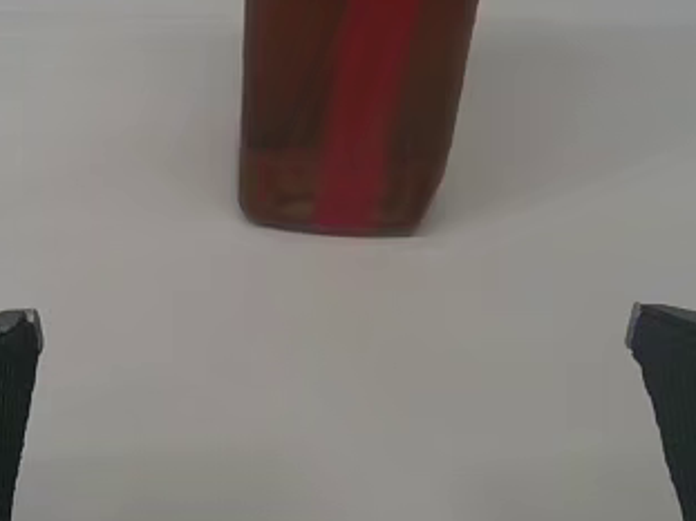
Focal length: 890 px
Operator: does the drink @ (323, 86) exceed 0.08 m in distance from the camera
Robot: Yes.
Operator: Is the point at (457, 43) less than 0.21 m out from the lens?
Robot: Yes.
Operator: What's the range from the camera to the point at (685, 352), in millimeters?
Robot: 94 mm.
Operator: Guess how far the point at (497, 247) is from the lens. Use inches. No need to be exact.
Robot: 8 in.
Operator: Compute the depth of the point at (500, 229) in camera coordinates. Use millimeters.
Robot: 196 mm.
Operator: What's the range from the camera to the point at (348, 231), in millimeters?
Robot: 186 mm.
